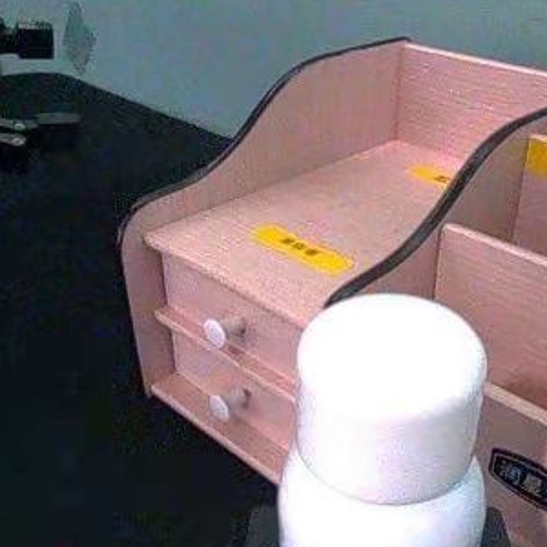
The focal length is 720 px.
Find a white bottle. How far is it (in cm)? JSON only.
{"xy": [380, 495], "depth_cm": 12.0}
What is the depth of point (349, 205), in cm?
33.3
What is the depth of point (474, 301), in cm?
27.2
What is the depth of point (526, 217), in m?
0.31
